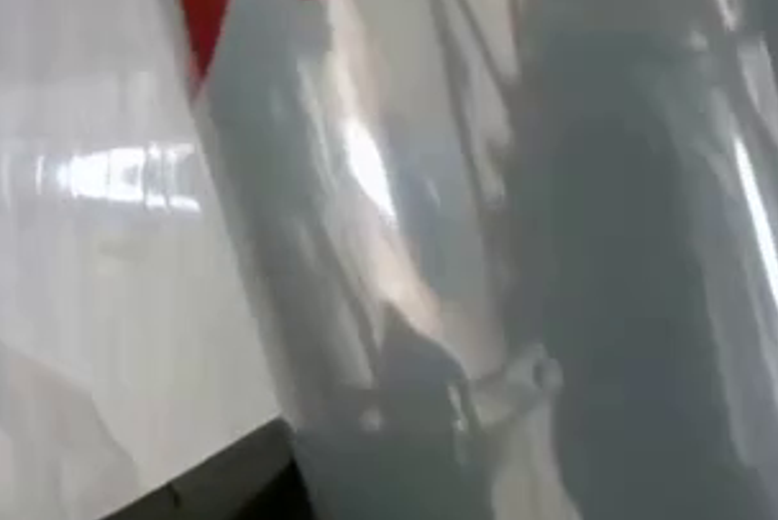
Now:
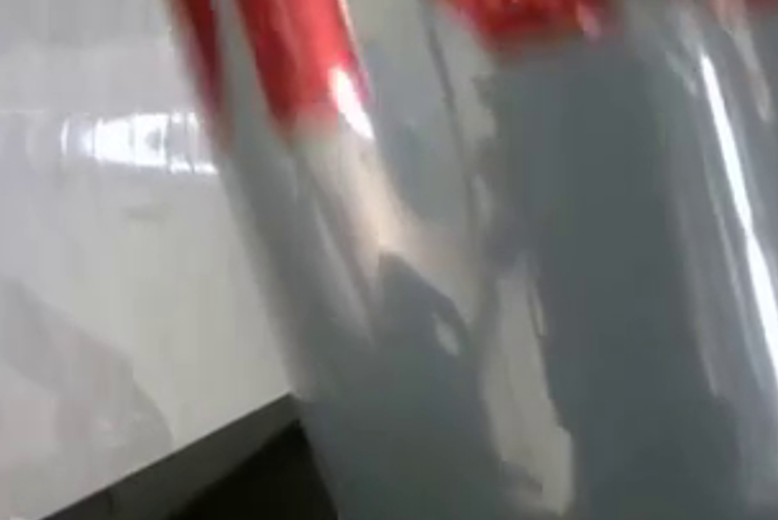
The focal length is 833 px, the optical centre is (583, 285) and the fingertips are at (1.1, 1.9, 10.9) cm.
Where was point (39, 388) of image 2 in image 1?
out of view
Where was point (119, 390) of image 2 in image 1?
[80, 431]
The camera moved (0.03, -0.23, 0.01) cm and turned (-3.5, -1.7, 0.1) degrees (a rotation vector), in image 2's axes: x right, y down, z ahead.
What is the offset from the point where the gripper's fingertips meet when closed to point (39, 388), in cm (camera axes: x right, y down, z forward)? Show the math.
Match in image 1: out of view, so can't triangulate
Depth ≈ 16.0 cm
Right of the camera ≈ -10.6 cm
Down from the camera ≈ 2.0 cm
Offset = (right, down, depth) − fingertips = (-10.6, 2.0, 16.0) − (1.1, 1.9, 10.9) = (-11.7, 0.1, 5.1) cm
If I closed now, would that point be between the fingertips? no
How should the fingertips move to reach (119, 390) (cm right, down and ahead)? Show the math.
Match in image 1: (80, 431)
Lens distortion: small
Without the rotation = (80, 431) rotated by (3.5, 1.7, -0.1) degrees = (118, 378)
Shift in y = 378 − 390 = -12 px
Pixels from centre = 378 − 285 = 93 px
Depth = (focal length × move down − pixels from centre × move ahead) / shift = (833 × (-0.23) − 93 × 0.01) / (-12) = (-191.59 − 0.93) / (-12) = -192.52 / (-12) = 16.0 cm
Right of the camera = (x − centre x) × depth / focal length = (119 − 583) × 16.0 / 833 = -8.9 cm
Down from the camera = (y − centre y) × depth / focal length = (390 − 285) × 16.0 / 833 = 2.0 cm
Offset = (right, down, depth) − fingertips = (-8.9, 2.0, 16.0) − (1.1, 1.9, 10.9) = (-10.0, 0.1, 5.1) cm
If I closed now, would that point be between the fingertips? no
